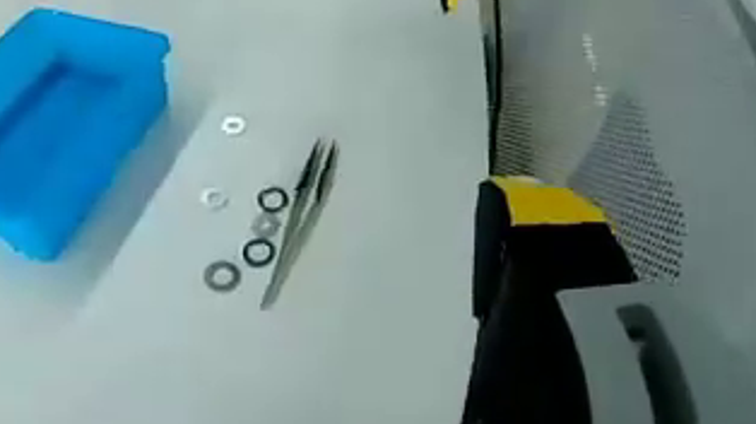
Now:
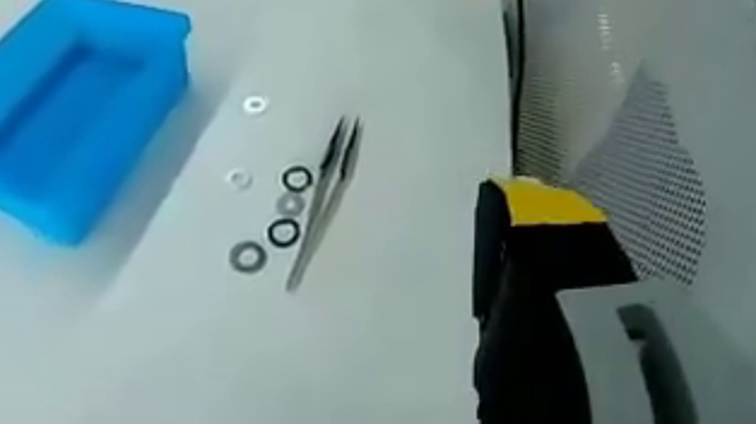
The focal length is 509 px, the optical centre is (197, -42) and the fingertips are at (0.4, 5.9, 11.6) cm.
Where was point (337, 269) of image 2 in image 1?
[312, 288]
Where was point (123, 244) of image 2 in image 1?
[100, 260]
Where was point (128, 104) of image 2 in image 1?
[107, 122]
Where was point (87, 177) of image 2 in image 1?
[66, 192]
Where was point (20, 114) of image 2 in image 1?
[0, 128]
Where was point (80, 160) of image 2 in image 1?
[59, 175]
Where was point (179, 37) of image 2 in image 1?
[158, 56]
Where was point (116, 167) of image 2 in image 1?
[94, 183]
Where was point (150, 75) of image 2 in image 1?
[129, 94]
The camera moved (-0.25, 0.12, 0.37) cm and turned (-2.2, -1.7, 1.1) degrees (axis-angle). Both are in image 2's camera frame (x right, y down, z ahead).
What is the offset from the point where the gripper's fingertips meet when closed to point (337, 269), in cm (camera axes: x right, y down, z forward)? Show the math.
Match in image 1: (312, 288)
Lens distortion: too large to triangulate
Depth by eye ≈ 21.7 cm
Right of the camera ≈ 7.1 cm
Down from the camera ≈ 15.8 cm
Offset = (right, down, depth) - fingertips = (7.1, 15.8, 21.7) - (0.4, 5.9, 11.6) = (6.7, 9.9, 10.1) cm
Between the fingers? no
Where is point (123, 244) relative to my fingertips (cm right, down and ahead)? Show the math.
Match in image 1: (100, 260)
Lens distortion: too large to triangulate
Depth by eye ≈ 24.5 cm
Right of the camera ≈ -4.0 cm
Down from the camera ≈ 15.6 cm
Offset = (right, down, depth) - fingertips = (-4.0, 15.6, 24.5) - (0.4, 5.9, 11.6) = (-4.4, 9.7, 12.9) cm
Between the fingers? no
